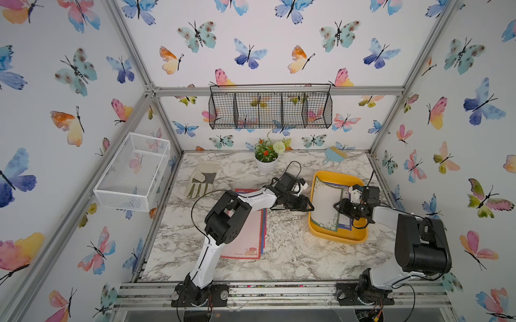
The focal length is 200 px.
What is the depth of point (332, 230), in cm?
91.1
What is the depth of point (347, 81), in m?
0.944
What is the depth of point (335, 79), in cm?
94.0
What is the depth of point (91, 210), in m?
0.660
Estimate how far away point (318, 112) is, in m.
1.020
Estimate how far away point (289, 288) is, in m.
0.782
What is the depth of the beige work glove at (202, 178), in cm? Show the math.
Actual size ≈ 13.4 cm
Endpoints: (191, 174), (213, 182)
Apparent size = √((213 − 191)² + (182 − 174)²) = 23 px
Distance = focal length × actual size ÷ apparent size = 200 × 13.4 ÷ 23 = 116.5 cm
